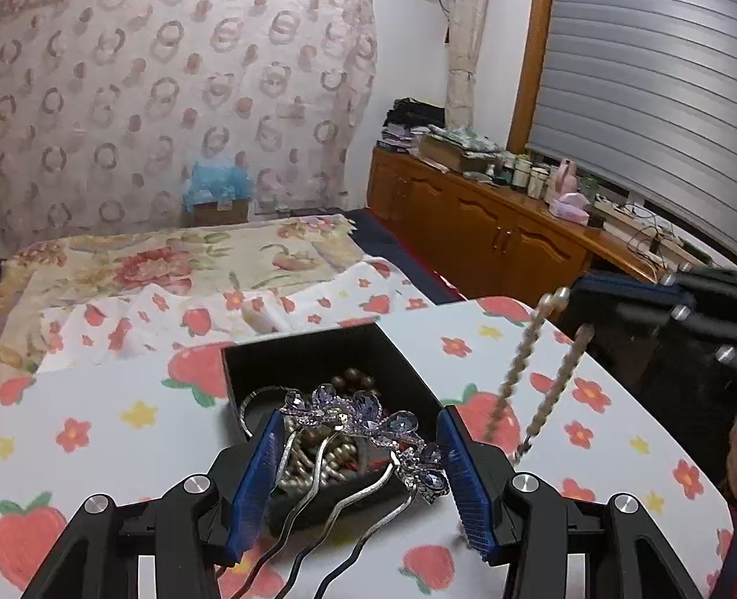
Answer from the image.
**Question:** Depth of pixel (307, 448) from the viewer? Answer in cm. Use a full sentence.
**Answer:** From where the picture was taken, pixel (307, 448) is about 23.0 cm away.

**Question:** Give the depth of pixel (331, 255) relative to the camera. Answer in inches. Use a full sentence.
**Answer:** From where the picture was taken, pixel (331, 255) is about 48.3 in away.

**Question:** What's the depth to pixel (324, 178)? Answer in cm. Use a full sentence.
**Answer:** The z-distance from the camera to pixel (324, 178) is 211.9 cm.

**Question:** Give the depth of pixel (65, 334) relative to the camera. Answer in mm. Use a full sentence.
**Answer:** Measured from the camera, pixel (65, 334) is 557 mm away.

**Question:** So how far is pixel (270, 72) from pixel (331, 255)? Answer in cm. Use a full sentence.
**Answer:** Taking depth into account, pixel (270, 72) and pixel (331, 255) are 127.5 cm apart.

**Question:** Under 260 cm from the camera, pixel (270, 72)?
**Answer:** Yes.

